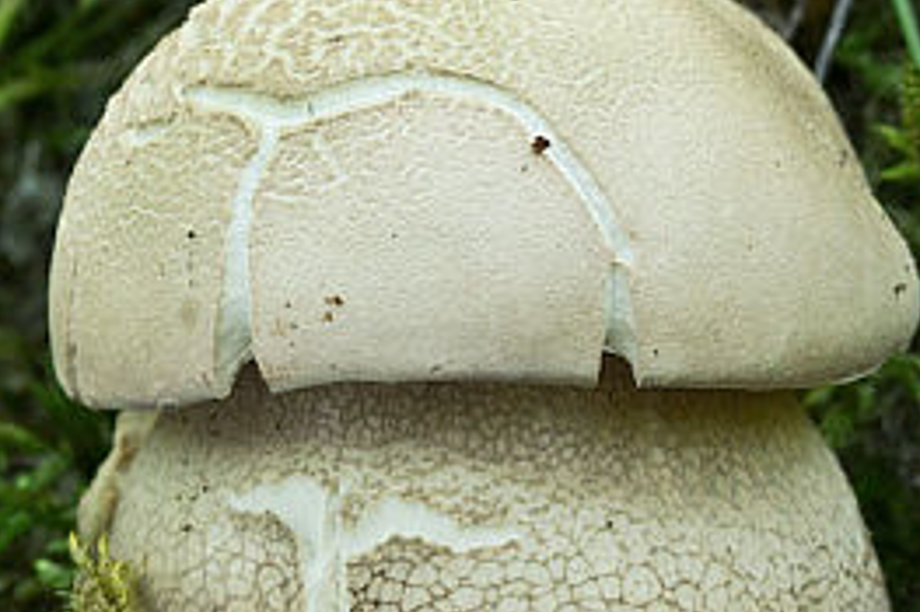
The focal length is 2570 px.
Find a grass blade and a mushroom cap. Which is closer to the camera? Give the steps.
Grass blade: at (907, 33), depth ≈ 26.4 cm
Mushroom cap: at (470, 194), depth ≈ 20.5 cm
Comparison: 20.5 < 26.4
Closer to the camera: mushroom cap
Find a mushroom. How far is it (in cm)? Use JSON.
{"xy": [491, 400], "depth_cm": 22.1}
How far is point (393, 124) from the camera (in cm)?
20.9
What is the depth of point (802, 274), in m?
0.209
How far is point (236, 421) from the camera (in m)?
0.228
